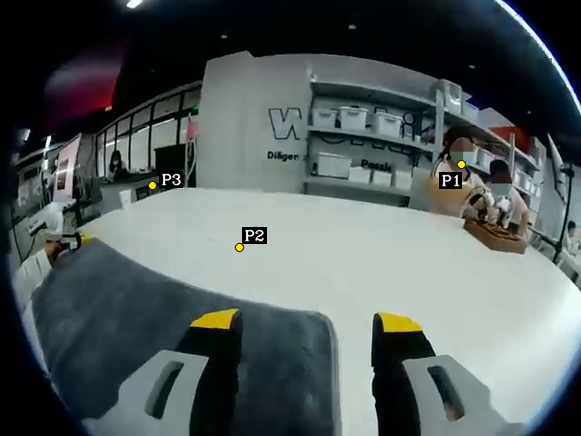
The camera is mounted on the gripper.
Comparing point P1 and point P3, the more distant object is point P3.
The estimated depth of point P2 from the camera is 41 cm.
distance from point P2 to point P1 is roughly 135 cm
